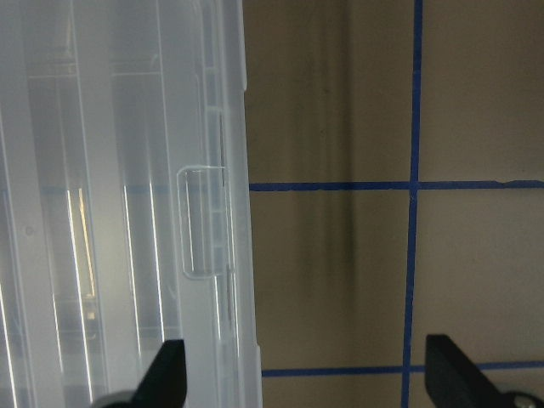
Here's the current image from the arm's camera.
### How far does the point at [311, 337] lie from the point of view of this shot? No need to be exact.
Along the camera's viewing axis, the point at [311, 337] is 0.50 m out.

### Which object, the point at [157, 380] or the point at [457, 70], has more distance to the camera?
Between the point at [157, 380] and the point at [457, 70], the greater distance from the camera belongs to the point at [457, 70].

### For this image, determine the depth of the point at [362, 246]. No need to be exact.
Looking through the camera, the point at [362, 246] is about 0.49 m away.

### Along the viewing direction, how far away is the point at [258, 78]? No need to be exact.
Seen from the camera, the point at [258, 78] lies at a depth of 0.46 m.

### What is the distance between the camera and the point at [322, 32]? No need to be exact.
The point at [322, 32] appears at a camera distance of 0.45 m.

### Checking: how far is the point at [479, 103] from my camera right now? No need to be exact.
The camera is separated from the point at [479, 103] by 0.47 m.

### The point at [157, 380] is how far from the point at [457, 70]? No need to be exact.
The real-world distance between the point at [457, 70] and the point at [157, 380] is approximately 0.48 m.

